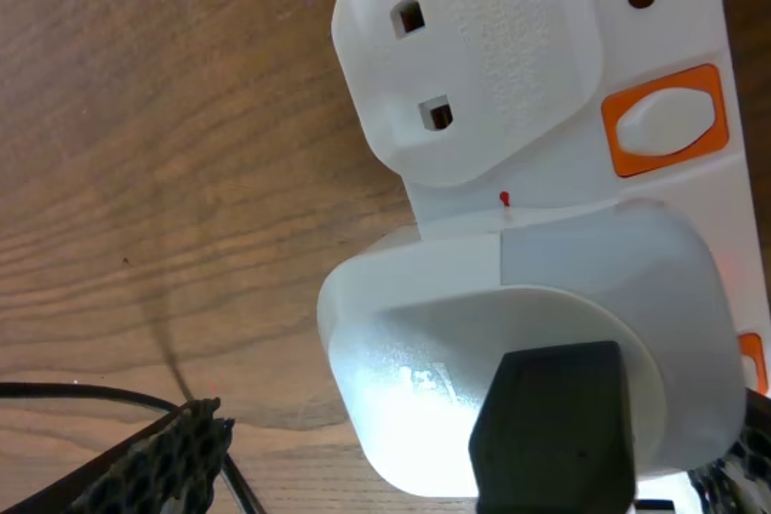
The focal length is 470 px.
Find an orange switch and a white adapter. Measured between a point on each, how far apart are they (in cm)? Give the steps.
Orange switch: pixel (661, 92), depth ≈ 8.1 cm
White adapter: pixel (547, 109), depth ≈ 8.4 cm
Offset across the image ≈ 2.0 cm
Depth offset = 8.4 - 8.1 = 0.3 cm
Straight-line distance = sqrt(offset across the image^2 + depth offset^2) = sqrt(2.0^2 + 0.3^2) = 2.0 cm
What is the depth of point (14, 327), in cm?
21.3
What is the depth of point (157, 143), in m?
0.152
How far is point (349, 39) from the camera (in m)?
0.091
